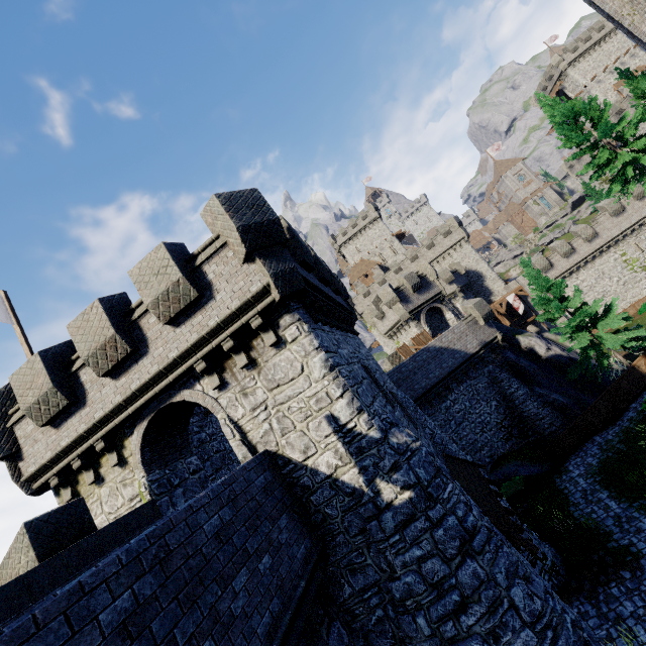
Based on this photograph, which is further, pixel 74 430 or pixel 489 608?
pixel 74 430

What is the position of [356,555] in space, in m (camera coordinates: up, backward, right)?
(-5.53, -7.68, 0.80)

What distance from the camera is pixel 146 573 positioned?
419 centimetres

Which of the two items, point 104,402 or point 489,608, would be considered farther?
point 104,402

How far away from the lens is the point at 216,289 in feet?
28.5

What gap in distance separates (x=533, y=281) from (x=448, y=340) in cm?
720

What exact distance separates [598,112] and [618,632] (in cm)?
2936

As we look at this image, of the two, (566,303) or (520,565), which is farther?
(566,303)

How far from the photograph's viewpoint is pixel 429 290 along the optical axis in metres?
31.7

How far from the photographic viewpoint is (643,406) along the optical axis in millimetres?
16875

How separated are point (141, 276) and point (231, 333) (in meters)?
2.92

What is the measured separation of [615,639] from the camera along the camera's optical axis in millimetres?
10203

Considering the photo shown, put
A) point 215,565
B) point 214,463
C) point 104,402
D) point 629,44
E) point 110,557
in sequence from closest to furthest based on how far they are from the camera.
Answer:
point 110,557 → point 215,565 → point 104,402 → point 214,463 → point 629,44

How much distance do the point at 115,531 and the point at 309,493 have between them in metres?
4.67

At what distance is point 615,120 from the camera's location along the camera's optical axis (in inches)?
1998

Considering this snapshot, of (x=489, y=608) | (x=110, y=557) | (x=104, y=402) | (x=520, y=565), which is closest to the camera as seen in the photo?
(x=110, y=557)

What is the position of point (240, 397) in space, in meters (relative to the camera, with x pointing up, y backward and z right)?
(-2.01, -8.76, -2.23)

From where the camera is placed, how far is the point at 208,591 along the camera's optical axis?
4.72 meters

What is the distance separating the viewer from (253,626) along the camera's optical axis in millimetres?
4977

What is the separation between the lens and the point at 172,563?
14.9 ft

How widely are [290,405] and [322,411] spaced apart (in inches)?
34.4

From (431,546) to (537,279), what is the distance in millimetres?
22228

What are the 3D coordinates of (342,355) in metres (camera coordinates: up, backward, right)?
(-0.98, -9.67, 0.59)
